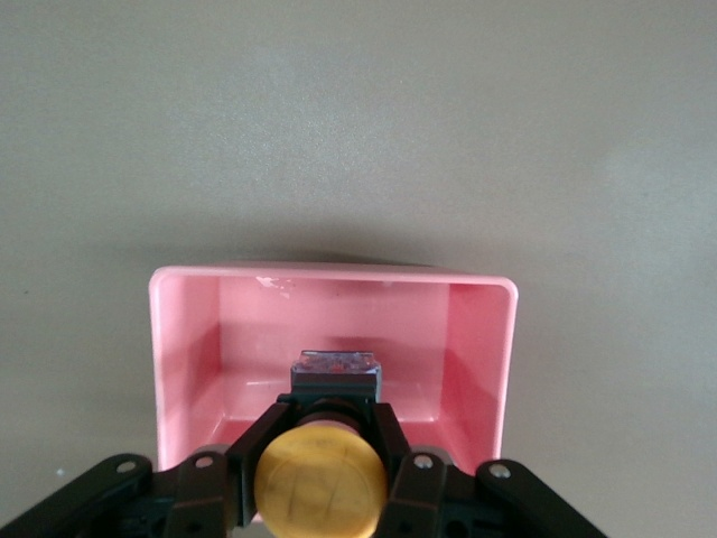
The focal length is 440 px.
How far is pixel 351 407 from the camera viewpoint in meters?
0.152

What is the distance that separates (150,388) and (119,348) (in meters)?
0.029

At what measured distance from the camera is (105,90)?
0.217 meters

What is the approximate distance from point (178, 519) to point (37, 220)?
0.670 ft

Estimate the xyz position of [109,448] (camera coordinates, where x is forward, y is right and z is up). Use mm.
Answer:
(248, -146, -103)

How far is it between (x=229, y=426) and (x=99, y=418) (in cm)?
7.5

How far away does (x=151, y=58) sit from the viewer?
21.6 centimetres

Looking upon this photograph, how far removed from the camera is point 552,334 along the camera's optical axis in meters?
0.256

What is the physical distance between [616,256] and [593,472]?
139 mm

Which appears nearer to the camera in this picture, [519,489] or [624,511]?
[519,489]

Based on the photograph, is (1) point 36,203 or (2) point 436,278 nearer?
(2) point 436,278

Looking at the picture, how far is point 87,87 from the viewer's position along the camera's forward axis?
216 mm

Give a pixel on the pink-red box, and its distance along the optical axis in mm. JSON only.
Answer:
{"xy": [192, 360], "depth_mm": 200}

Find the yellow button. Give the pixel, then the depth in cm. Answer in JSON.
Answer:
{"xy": [322, 483], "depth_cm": 12.1}

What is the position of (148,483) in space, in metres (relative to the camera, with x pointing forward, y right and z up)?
(0.106, -0.053, -0.053)

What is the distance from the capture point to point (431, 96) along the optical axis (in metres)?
0.229

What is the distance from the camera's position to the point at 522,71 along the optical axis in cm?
23.0

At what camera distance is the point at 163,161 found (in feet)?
0.737

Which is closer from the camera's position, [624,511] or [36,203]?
[36,203]
